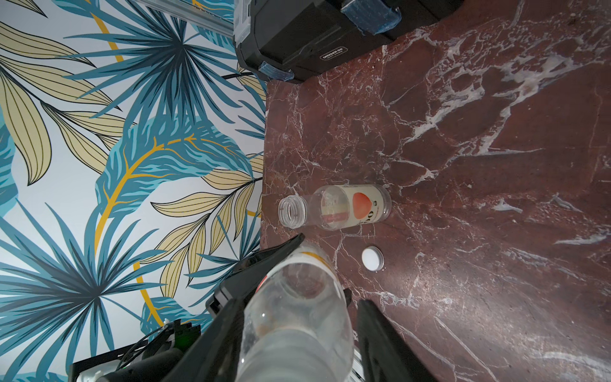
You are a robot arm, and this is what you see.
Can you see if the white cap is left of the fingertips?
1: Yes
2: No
2: No
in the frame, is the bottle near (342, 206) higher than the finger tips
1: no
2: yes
2: yes
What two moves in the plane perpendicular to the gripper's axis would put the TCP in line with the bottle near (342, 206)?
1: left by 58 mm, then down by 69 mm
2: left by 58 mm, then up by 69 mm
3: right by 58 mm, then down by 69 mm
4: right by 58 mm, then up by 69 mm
3: right by 58 mm, then down by 69 mm
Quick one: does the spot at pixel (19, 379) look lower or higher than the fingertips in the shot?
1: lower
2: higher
1: lower
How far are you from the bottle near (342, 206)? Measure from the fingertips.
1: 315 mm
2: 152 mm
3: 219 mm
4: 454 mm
3: 219 mm
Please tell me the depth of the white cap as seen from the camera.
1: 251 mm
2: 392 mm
2: 392 mm
